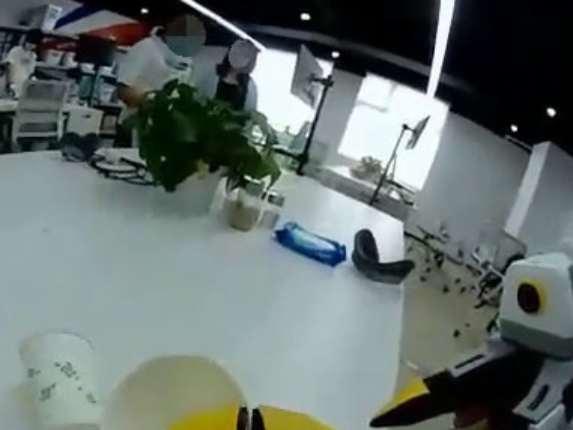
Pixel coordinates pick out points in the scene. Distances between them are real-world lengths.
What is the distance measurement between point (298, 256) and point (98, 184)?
21.58 inches

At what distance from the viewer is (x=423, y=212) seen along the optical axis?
16.130 feet

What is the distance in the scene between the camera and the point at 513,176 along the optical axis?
4280 mm

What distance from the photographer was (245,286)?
523 millimetres

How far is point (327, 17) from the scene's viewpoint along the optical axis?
405.0 cm

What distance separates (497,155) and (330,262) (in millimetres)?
5146

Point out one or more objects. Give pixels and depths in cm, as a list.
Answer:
- potted plant (196, 146): 66.4 cm

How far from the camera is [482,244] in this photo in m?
4.477

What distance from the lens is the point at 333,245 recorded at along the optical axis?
78.6 cm

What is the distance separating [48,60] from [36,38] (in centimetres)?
100.4

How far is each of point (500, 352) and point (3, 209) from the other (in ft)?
2.528

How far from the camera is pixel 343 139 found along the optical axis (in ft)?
17.732

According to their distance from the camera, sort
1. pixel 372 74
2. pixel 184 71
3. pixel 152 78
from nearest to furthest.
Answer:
pixel 152 78
pixel 184 71
pixel 372 74

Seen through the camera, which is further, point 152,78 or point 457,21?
point 457,21

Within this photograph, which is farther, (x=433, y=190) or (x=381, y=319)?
(x=433, y=190)

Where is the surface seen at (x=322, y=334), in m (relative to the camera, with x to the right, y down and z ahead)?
(0.059, 0.182, 0.464)

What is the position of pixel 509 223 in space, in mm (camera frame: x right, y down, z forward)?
(3680, -7, 4306)

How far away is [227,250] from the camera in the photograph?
2.057ft
